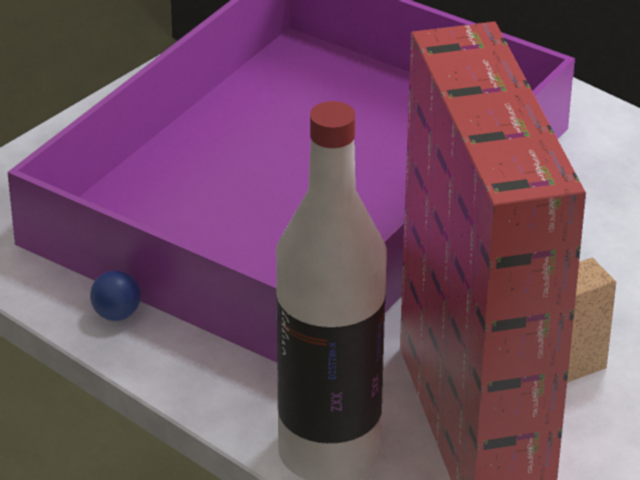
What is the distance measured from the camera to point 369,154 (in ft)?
6.265

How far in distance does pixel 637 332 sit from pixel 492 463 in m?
0.261

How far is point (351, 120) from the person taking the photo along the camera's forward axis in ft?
4.706

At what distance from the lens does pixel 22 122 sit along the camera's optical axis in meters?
3.160

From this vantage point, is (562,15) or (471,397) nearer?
(471,397)

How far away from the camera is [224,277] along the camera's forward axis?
168.2 cm

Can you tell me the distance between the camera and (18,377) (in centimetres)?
273.2

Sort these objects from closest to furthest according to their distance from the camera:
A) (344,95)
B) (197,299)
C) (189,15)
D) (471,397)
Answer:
(471,397) → (197,299) → (344,95) → (189,15)

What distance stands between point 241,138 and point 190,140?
0.045 meters

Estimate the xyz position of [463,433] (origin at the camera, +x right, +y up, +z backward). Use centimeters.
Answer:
(10.1, -13.6, -154.1)

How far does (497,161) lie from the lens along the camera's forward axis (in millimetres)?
1412

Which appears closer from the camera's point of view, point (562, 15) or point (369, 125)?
point (369, 125)

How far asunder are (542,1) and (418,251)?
1222 millimetres

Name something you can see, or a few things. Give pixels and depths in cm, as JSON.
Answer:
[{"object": "ball", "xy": [115, 295], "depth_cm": 171.2}]

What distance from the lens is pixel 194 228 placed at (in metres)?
1.827

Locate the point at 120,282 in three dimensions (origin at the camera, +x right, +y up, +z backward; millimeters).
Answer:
(-156, -33, -1716)

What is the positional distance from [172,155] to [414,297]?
13.97 inches

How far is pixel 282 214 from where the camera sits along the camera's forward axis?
1842mm
